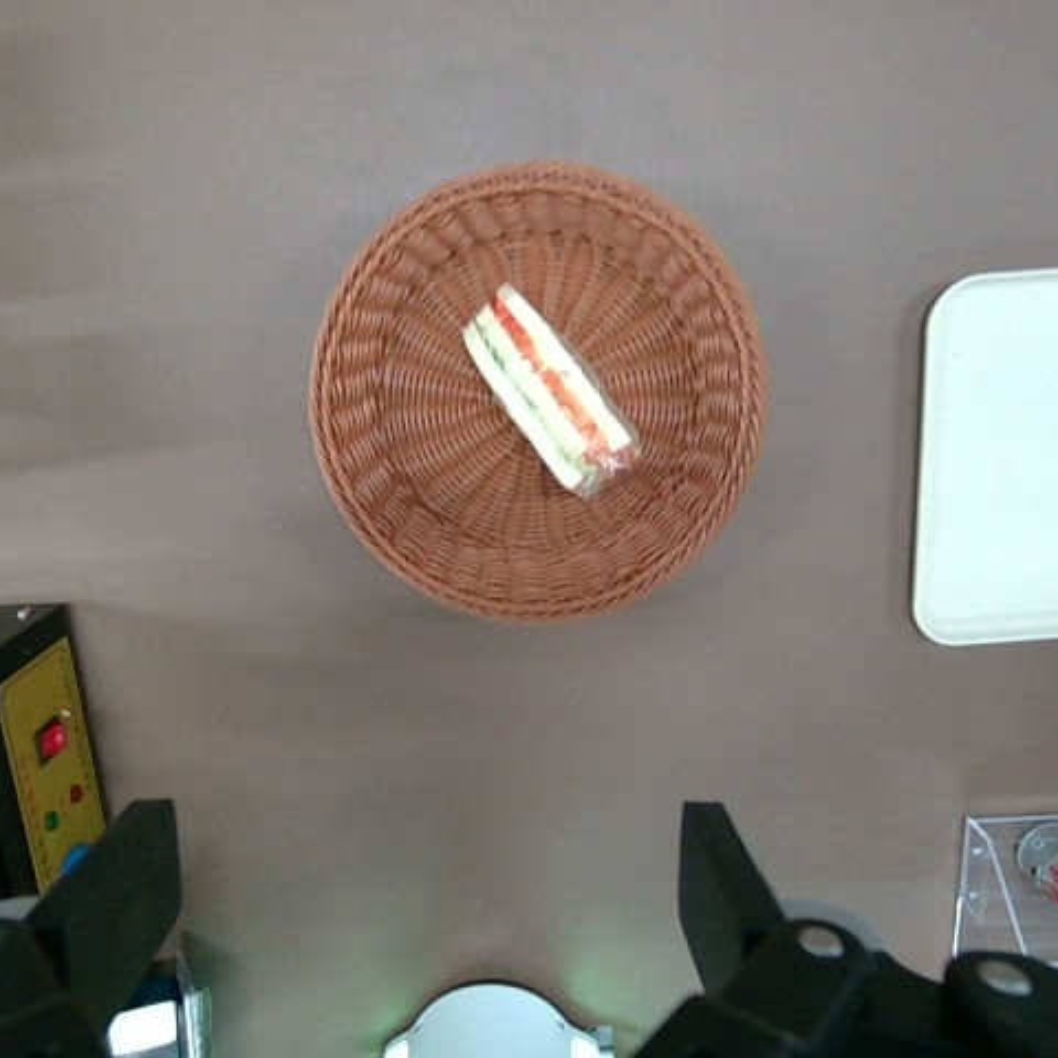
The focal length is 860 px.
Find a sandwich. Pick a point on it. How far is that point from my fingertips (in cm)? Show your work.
Where the fingertips would meet: at (436, 814), depth ≈ 16.3 cm
Sandwich: at (549, 391), depth ≈ 51.0 cm
Forward = object depth - fingertip depth = 51.0 - 16.3 = 34.7 cm
Right of the fingertips ≈ 4.2 cm
Down from the fingertips ≈ -14.1 cm
Distance = sqrt(forward^2 + right^2 + down^2) = sqrt(34.7^2 + 4.2^2 + (-14.1)^2) = 37.7 cm
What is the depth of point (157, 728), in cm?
68.0
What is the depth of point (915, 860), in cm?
69.4
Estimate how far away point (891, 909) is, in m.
0.707
